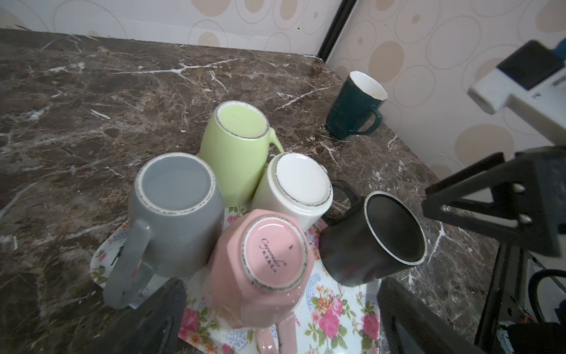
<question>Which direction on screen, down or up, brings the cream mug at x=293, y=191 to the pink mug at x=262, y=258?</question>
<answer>down</answer>
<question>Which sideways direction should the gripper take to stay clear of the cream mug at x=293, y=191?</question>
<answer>left</answer>
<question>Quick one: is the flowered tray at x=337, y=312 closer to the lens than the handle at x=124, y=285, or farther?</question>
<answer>farther</answer>
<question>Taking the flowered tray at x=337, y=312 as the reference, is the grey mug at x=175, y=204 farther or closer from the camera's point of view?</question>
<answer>closer</answer>
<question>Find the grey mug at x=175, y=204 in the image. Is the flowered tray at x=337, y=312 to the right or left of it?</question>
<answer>right</answer>
